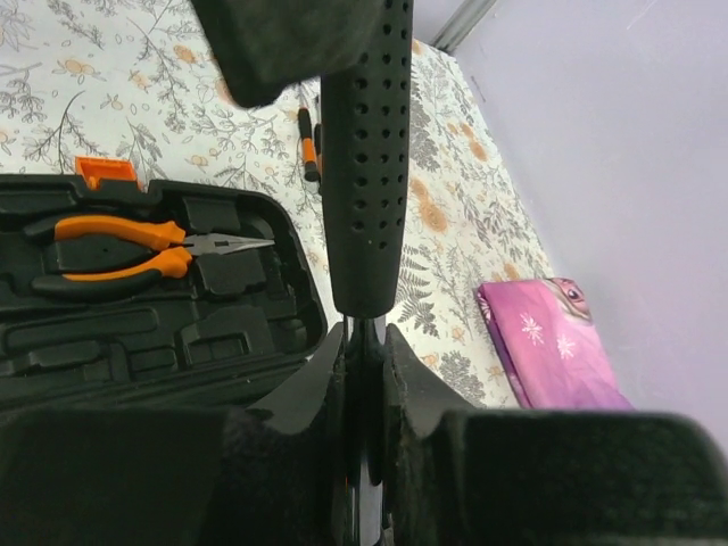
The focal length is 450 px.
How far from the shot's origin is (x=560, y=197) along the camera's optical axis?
681mm

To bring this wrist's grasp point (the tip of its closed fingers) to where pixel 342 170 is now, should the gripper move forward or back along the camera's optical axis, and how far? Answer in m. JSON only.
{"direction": "back", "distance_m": 0.065}

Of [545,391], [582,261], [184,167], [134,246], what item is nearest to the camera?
[134,246]

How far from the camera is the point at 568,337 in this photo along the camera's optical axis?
1.896ft

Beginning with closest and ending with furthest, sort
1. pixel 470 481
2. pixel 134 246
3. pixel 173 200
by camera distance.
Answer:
1. pixel 470 481
2. pixel 134 246
3. pixel 173 200

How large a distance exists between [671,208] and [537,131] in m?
0.238

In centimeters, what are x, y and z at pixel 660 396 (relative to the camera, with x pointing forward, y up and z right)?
(57.8, -15.5, 38.4)

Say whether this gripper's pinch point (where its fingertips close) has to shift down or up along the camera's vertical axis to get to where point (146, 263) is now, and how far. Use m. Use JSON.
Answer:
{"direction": "up", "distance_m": 0.028}

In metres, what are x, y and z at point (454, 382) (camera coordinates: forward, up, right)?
(0.446, -0.105, 0.086)

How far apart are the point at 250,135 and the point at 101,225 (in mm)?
189

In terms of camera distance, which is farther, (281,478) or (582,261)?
(582,261)

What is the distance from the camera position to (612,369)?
625 millimetres

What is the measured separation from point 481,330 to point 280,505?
47.7 centimetres

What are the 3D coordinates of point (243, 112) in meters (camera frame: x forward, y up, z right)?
(0.439, 0.165, -0.123)

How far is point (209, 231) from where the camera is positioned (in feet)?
1.081

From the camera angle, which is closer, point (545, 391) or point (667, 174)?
point (545, 391)

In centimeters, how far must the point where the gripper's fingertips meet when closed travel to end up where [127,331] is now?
20.4

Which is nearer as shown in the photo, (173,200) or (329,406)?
(329,406)

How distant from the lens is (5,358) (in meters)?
0.233

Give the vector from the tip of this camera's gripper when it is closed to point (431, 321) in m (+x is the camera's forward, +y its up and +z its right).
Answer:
(0.316, -0.026, 0.067)

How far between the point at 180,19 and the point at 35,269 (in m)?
0.313

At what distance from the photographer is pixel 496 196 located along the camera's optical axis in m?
0.672

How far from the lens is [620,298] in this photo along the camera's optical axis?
0.615 metres

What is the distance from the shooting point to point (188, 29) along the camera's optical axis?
1.463ft

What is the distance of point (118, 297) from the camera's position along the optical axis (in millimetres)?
282

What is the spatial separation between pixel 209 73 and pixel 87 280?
267mm

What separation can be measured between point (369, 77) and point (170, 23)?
461mm
